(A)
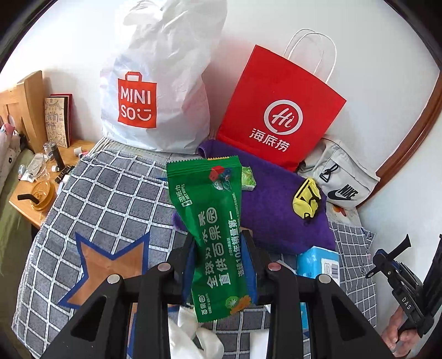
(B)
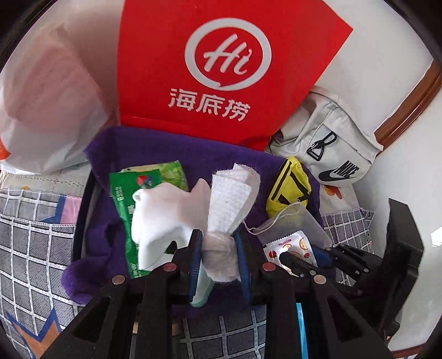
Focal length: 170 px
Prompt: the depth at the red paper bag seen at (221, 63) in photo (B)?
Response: 13.4 centimetres

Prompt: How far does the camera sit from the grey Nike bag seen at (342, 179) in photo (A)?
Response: 39.8 centimetres

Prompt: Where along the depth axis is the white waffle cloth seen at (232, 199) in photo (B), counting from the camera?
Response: 12.4 centimetres

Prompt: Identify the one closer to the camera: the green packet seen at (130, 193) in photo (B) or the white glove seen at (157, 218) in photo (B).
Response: the white glove

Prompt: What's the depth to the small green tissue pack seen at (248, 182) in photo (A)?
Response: 34.9 centimetres

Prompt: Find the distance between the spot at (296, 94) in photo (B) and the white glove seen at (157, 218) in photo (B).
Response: 20.7 centimetres

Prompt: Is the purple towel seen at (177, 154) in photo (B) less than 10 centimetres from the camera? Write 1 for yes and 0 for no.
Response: 0

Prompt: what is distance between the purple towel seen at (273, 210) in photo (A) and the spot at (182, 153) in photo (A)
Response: 23.6 centimetres

